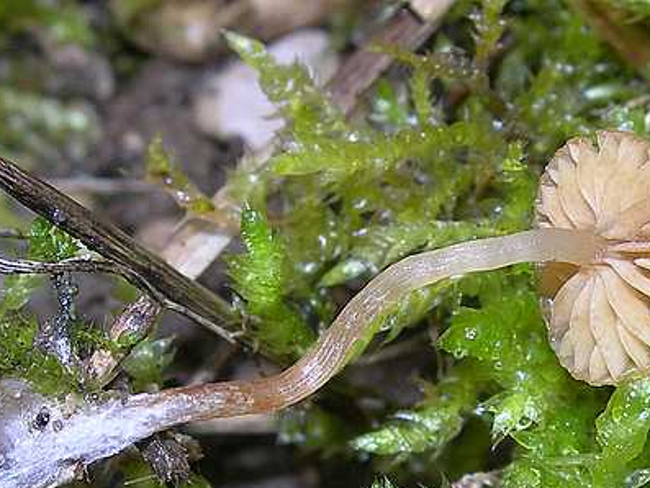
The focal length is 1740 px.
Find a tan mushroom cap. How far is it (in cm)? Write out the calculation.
Position in the image: (626, 262)
Edge pixels: (619, 131), (619, 380)
Span in the image = 380 - 131 = 249 px
Real span ~ 1.3 cm
Depth = focal length * real span / span in the image = 1740 * 1.3 / 249 = 9.1 cm
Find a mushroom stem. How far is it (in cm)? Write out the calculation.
Position in the image: (364, 323)
Edge pixels: (161, 424), (586, 231)
Span in the image = sqrt((586 - 161)**2 + (424 - 231)**2) = 467 px
Real span ~ 2.4 cm
Depth = focal length * real span / span in the image = 1740 * 2.4 / 467 = 8.9 cm
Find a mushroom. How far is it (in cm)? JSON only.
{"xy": [582, 295], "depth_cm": 9.1}
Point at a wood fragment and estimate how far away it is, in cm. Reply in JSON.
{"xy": [112, 244], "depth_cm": 9.1}
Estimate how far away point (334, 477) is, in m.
0.110
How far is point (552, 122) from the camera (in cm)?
10.4
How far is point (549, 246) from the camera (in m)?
0.089
